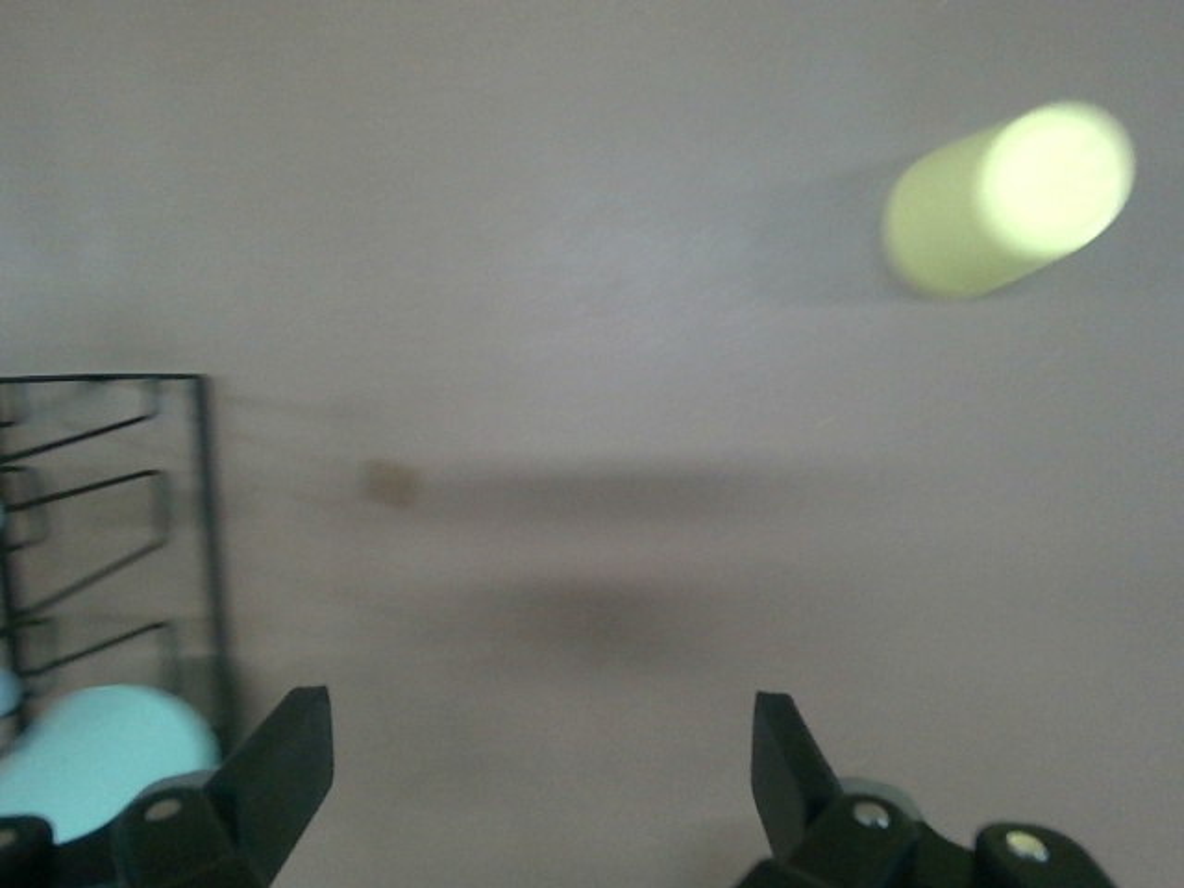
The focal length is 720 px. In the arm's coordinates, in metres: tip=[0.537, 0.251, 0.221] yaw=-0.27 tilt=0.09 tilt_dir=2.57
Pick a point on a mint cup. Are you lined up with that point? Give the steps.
Mint cup: at (93, 763)
Going straight down, the gripper lands at: (608, 519)
Error right in the picture ≈ -0.225 m
Error up in the picture ≈ -0.093 m
Picture right, in the arm's axes = (cos(yaw), sin(yaw)) = (cos(-0.27), sin(-0.27)) = (0.964, -0.267)
Picture up, in the arm's axes = (-sin(yaw), cos(yaw)) = (0.267, 0.964)
Move = error right × picture right + error up × picture up = -0.225 × (0.964, -0.267) + (-0.093) × (0.267, 0.964) = (-0.242, -0.030) m
Goal = tip + move = (0.537, 0.251) + (-0.242, -0.030) = (0.295, 0.221) m
Length of the move = √((-0.242)² + (-0.030)²) = 0.244 m
Lined up (within 0.02 m)? 0.244 ≥ 0.02, so no
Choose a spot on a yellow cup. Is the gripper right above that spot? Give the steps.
Yellow cup: at (1009, 198)
Going straight down, the gripper lands at: (608, 519)
Error right in the picture ≈ 0.164 m
Error up in the picture ≈ 0.145 m
Picture right, in the arm's axes = (cos(yaw), sin(yaw)) = (cos(-0.27), sin(-0.27)) = (0.964, -0.267)
Picture up, in the arm's axes = (-sin(yaw), cos(yaw)) = (0.267, 0.964)
Move = error right × picture right + error up × picture up = 0.164 × (0.964, -0.267) + 0.145 × (0.267, 0.964) = (0.197, 0.096) m
Goal = tip + move = (0.537, 0.251) + (0.197, 0.096) = (0.734, 0.347) m
Length of the move = √(0.197² + 0.096²) = 0.219 m
Lined up (within 0.02 m)? 0.219 ≥ 0.02, so no
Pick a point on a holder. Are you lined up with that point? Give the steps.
Holder: at (111, 539)
Going straight down, the gripper lands at: (608, 519)
Error right in the picture ≈ -0.287 m
Error up in the picture ≈ -0.013 m
Picture right, in the arm's axes = (cos(yaw), sin(yaw)) = (cos(-0.27), sin(-0.27)) = (0.964, -0.267)
Picture up, in the arm's axes = (-sin(yaw), cos(yaw)) = (0.267, 0.964)
Move = error right × picture right + error up × picture up = -0.287 × (0.964, -0.267) + (-0.013) × (0.267, 0.964) = (-0.280, 0.064) m
Goal = tip + move = (0.537, 0.251) + (-0.280, 0.064) = (0.257, 0.315) m
Length of the move = √((-0.280)² + 0.064²) = 0.287 m
Lined up (within 0.02 m)? 0.287 ≥ 0.02, so no
